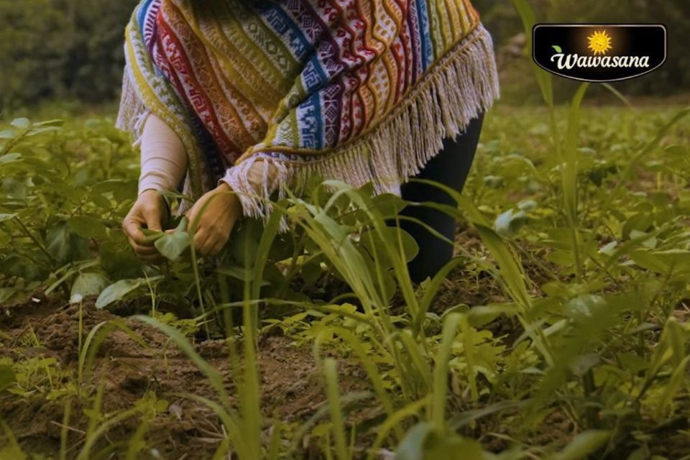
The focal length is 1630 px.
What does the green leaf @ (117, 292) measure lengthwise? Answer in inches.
Looks like 4.1 inches.
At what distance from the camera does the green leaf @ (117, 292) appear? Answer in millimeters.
3207 millimeters from the camera.
